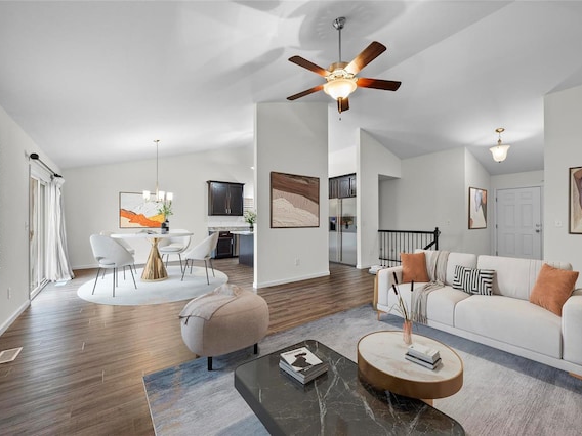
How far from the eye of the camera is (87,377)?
210 cm

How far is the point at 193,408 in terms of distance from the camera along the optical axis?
68.5 inches

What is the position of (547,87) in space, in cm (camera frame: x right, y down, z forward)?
(382, -194, 389)

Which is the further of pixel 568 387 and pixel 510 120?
pixel 510 120

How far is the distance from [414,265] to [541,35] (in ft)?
10.0

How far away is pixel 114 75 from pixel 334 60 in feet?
8.31

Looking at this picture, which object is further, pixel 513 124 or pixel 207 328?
pixel 513 124

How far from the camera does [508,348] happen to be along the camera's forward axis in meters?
2.11

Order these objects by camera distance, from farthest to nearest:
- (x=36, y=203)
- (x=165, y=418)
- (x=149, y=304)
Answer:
(x=36, y=203)
(x=149, y=304)
(x=165, y=418)

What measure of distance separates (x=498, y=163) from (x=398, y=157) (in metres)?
2.40

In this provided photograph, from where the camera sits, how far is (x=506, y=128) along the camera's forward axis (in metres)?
5.17

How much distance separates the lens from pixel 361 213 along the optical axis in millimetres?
6119

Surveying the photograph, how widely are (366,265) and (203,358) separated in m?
4.59

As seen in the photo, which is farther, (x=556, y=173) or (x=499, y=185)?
(x=499, y=185)

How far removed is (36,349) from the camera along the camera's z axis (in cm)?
253

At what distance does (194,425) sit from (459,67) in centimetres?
496

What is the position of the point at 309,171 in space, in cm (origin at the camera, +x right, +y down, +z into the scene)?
(38, -90, 526)

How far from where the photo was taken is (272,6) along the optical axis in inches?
92.6

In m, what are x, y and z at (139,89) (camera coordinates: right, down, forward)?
(-1.68, -1.44, 3.14)

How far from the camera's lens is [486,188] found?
7.09 meters

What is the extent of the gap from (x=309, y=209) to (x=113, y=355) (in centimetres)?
365

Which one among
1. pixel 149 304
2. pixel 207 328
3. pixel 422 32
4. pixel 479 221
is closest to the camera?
pixel 207 328

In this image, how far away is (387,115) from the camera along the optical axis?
5.36 meters
